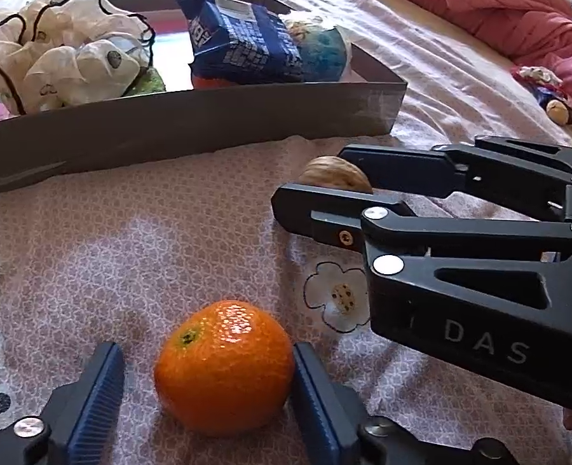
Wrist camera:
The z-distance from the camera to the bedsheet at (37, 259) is 5 inches.
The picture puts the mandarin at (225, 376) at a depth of 4 inches.
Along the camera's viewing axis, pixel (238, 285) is 5 inches out.
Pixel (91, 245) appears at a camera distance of 5 inches.
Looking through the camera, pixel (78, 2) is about 6 inches away.
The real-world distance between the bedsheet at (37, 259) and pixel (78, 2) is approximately 6 inches.
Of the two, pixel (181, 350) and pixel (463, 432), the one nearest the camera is pixel (181, 350).
